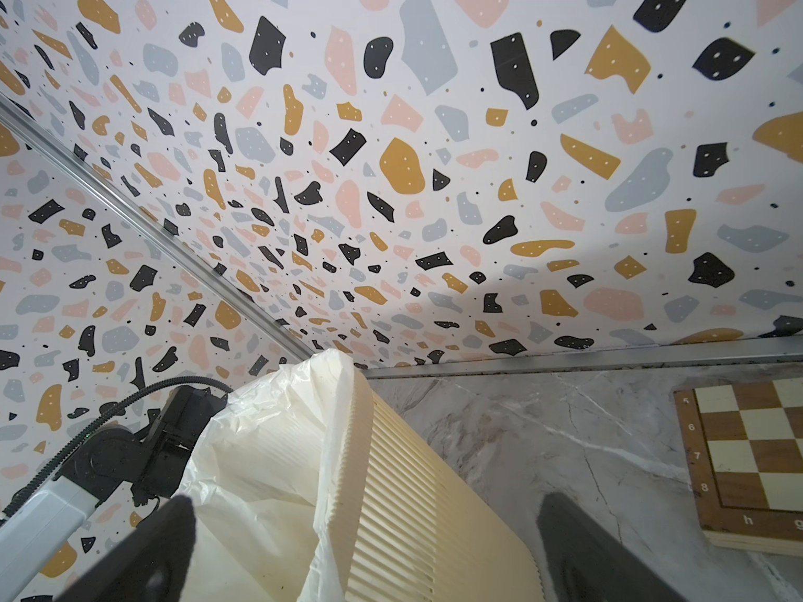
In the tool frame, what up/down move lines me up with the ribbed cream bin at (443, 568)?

down 161 mm

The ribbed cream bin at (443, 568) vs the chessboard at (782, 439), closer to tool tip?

ribbed cream bin

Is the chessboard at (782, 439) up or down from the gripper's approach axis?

down

